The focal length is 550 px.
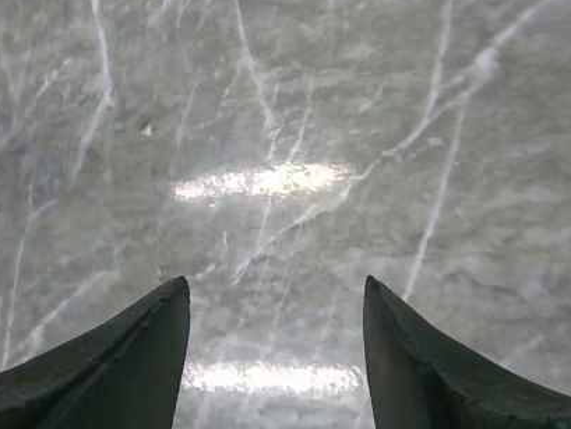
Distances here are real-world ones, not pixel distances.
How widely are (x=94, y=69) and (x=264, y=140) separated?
146 mm

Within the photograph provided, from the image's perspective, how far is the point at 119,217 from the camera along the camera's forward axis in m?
0.408

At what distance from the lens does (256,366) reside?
37.9 centimetres

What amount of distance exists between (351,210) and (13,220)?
0.271 m

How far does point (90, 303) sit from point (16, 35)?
0.714 ft

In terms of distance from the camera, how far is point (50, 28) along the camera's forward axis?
423mm

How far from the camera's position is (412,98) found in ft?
1.133

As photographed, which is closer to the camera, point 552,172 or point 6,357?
point 552,172

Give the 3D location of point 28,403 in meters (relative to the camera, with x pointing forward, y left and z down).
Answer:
(0.068, 0.032, 0.024)

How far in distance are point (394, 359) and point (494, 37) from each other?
0.944ft

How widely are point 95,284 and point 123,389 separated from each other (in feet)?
1.121

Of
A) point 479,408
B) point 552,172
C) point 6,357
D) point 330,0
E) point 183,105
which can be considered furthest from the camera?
point 6,357

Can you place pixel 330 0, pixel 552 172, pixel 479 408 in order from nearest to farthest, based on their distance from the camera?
pixel 479 408 < pixel 552 172 < pixel 330 0

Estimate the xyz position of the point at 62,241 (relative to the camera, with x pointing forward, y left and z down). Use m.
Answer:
(0.423, 0.172, 0.021)

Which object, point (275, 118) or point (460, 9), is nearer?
point (460, 9)

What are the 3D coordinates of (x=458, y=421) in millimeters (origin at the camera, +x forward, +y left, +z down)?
(60, -19, 23)

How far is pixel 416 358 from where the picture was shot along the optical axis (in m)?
0.090

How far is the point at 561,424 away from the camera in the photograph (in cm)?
4.1

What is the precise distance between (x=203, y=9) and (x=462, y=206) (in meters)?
0.222

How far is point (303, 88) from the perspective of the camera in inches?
14.40

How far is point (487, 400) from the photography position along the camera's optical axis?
0.070 meters

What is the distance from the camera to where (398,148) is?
34.8cm

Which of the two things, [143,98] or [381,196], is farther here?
[143,98]
